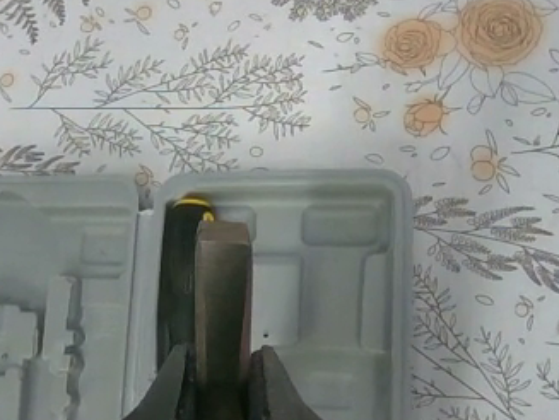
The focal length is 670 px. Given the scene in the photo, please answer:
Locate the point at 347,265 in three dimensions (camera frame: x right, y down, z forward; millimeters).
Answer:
(31, 26, 313)

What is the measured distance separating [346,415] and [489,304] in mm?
82

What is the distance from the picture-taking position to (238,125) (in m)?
0.350

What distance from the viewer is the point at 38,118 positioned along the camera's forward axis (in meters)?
0.371

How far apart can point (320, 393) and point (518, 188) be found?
131 mm

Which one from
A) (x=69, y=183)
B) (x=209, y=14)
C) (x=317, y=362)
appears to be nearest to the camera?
(x=317, y=362)

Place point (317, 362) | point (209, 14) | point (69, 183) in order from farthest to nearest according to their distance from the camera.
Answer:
point (209, 14), point (69, 183), point (317, 362)

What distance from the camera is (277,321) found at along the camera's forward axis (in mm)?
307

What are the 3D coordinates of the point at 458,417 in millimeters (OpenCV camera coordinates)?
(80, 92, 296)

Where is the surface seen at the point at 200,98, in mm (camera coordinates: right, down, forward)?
(-42, -58, 358)

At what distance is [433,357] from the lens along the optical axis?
0.305m

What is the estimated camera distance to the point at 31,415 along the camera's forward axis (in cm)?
31.3

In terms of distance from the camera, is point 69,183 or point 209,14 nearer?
point 69,183

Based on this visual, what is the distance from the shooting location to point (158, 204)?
32.2 centimetres

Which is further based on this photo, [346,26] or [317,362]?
[346,26]

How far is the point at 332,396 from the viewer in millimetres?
303

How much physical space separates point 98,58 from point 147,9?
0.127ft

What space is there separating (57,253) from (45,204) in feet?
0.094

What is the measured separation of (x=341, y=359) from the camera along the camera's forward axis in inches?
12.12

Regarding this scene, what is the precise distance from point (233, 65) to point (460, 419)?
0.684 feet

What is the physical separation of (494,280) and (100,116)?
21.9 cm

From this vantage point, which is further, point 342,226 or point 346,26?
point 346,26

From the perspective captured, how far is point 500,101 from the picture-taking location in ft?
1.090
